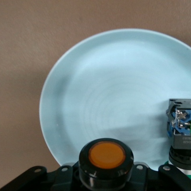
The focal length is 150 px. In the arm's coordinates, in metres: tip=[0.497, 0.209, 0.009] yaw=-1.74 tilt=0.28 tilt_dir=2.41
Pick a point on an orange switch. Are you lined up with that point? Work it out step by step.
Orange switch: at (105, 156)
Spot straight below the gripper: (110, 146)
Error right in the image ~ 0.010 m (measured in the arm's xy plane; from this camera angle, the point appears left of the landing spot)
Error up in the image ~ 0.040 m (measured in the arm's xy plane; from this camera angle, the point appears below the landing spot)
Image right, in the arm's axes = (cos(yaw), sin(yaw)) = (cos(-1.74), sin(-1.74)) = (-0.168, -0.986)
Image up, in the arm's axes = (-sin(yaw), cos(yaw)) = (0.986, -0.168)
Move = error right * image right + error up * image up = 0.010 * (-0.168, -0.986) + 0.040 * (0.986, -0.168) = (0.038, -0.017) m
Goal = tip + move = (0.497, 0.209) + (0.038, -0.017) = (0.535, 0.192) m
Distance to move = sqrt(0.038**2 + (-0.017)**2) = 0.042 m
Lined up (within 0.02 m)? 0.042 >= 0.02, so no
